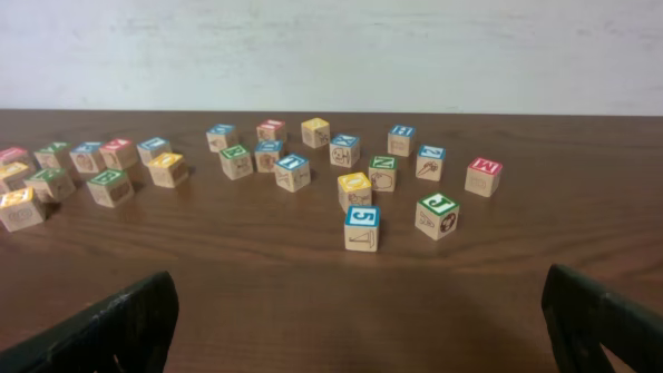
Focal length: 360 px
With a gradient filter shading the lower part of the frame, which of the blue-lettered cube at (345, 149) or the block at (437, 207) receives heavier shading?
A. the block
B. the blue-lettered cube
A

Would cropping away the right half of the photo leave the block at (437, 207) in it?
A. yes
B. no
B

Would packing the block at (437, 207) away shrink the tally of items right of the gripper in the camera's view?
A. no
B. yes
B

